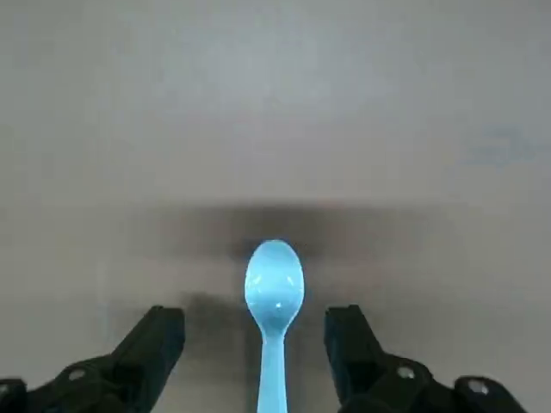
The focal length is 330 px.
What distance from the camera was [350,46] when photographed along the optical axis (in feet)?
0.54

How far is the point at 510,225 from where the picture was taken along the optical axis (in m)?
0.18

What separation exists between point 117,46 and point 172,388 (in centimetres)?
19.5

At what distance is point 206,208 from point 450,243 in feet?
0.44

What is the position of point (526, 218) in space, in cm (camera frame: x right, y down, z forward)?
(13.5, 0.5, 17.9)

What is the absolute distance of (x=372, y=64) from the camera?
0.17 metres

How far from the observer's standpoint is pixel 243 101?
17.1cm

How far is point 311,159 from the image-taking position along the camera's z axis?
0.18 meters

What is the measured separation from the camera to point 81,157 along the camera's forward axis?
0.18 m

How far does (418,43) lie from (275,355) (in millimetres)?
177

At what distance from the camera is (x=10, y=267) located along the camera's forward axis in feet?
0.62

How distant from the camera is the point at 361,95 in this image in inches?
6.69

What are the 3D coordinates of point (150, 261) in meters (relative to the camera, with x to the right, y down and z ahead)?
(-0.072, 0.029, 0.187)

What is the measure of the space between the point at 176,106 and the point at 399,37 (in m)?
0.12

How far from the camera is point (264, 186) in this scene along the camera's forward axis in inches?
7.03

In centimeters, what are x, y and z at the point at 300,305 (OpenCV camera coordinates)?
(1.2, 5.2, 17.9)

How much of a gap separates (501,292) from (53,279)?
0.26 metres

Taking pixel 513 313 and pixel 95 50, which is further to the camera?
pixel 513 313

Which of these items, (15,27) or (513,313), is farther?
(513,313)

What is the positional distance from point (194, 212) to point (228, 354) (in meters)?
0.09
